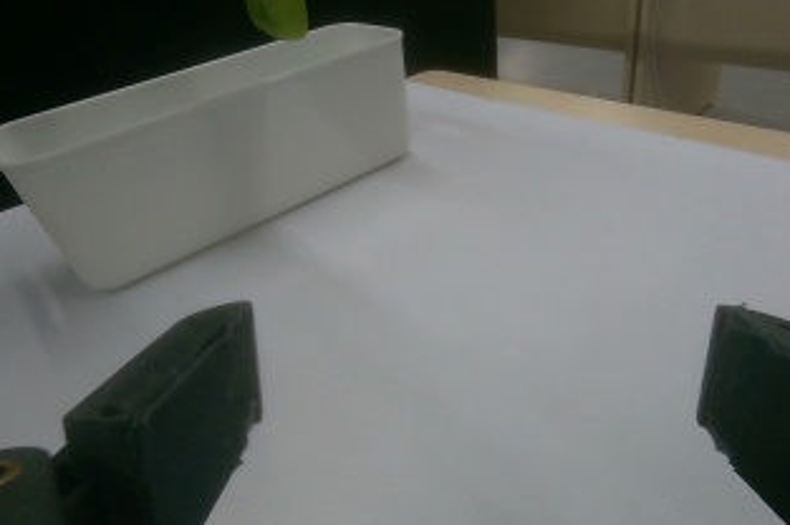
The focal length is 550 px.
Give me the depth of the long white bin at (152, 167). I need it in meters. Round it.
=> 0.33 m
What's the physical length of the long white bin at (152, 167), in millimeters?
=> 257 mm
